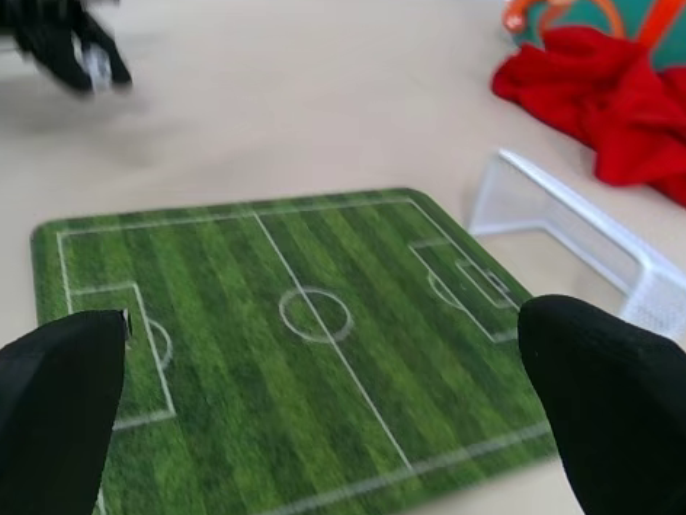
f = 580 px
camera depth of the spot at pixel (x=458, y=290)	30.6 cm.
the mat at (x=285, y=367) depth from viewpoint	23.9 cm.
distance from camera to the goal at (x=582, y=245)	36.4 cm.
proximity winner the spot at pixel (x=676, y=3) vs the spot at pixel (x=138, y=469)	The spot at pixel (x=138, y=469).
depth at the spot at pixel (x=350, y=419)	22.2 cm.
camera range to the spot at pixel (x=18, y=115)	37.9 cm.
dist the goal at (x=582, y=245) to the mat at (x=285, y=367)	21.8 cm.
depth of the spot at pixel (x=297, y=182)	37.2 cm.
